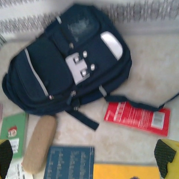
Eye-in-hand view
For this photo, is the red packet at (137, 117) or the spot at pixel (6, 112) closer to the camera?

The red packet at (137, 117).

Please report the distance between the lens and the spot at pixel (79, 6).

54.4 cm.

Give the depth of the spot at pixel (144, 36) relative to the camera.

56.5 cm.

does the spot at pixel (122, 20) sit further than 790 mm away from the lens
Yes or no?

No.

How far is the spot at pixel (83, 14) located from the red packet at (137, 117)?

39.9 cm.

